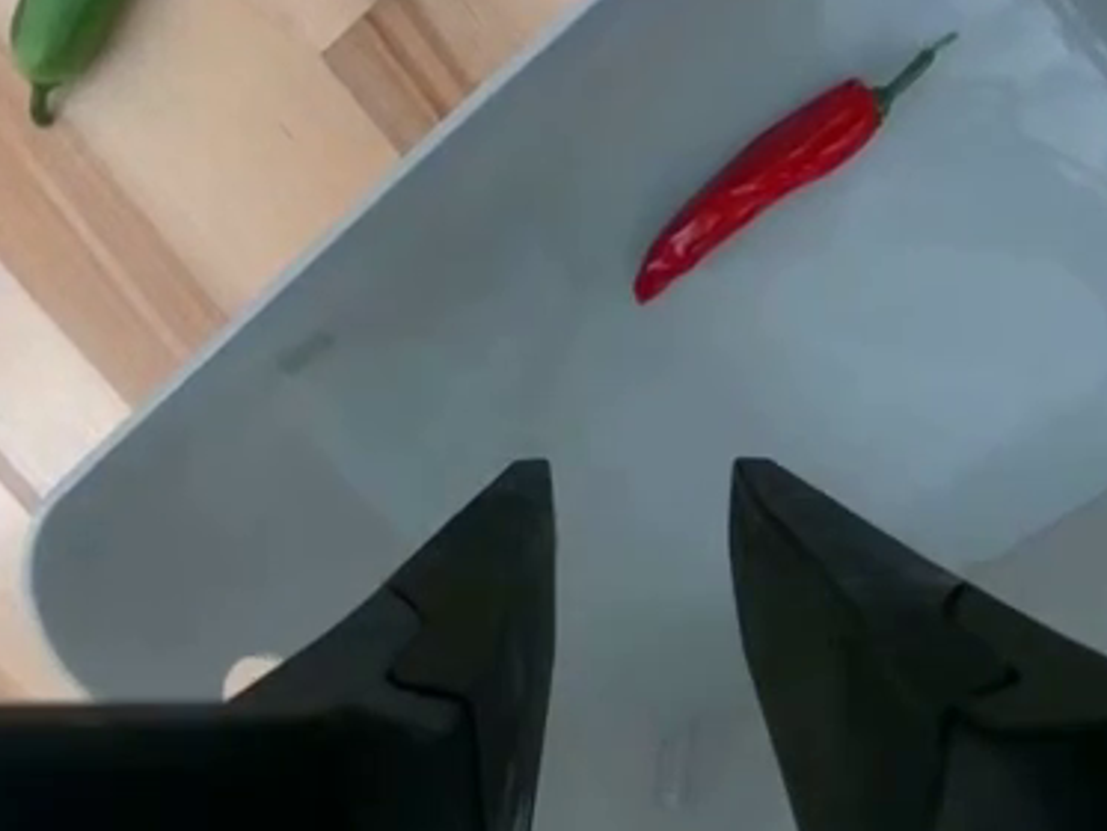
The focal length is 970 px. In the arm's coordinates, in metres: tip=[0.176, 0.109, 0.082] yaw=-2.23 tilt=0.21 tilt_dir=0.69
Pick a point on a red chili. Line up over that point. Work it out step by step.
Red chili: pixel (814, 140)
Spot straight below the gripper: (695, 307)
Offset right in the picture ≈ 0.020 m
Offset up in the picture ≈ 0.033 m
Picture right, in the arm's axes = (cos(yaw), sin(yaw)) = (cos(-2.23), sin(-2.23)) = (-0.612, -0.790)
Picture up, in the arm's axes = (-sin(yaw), cos(yaw)) = (0.790, -0.612)
Move = offset right × picture right + offset up × picture up = 0.020 × (-0.612, -0.790) + 0.033 × (0.790, -0.612) = (0.014, -0.036) m
Goal = tip + move = (0.176, 0.109) + (0.014, -0.036) = (0.190, 0.073) m
Distance to move = √(0.014² + (-0.036)²) = 0.039 m
Already lined up (within 0.02 m)? 0.039 ≥ 0.02, so no
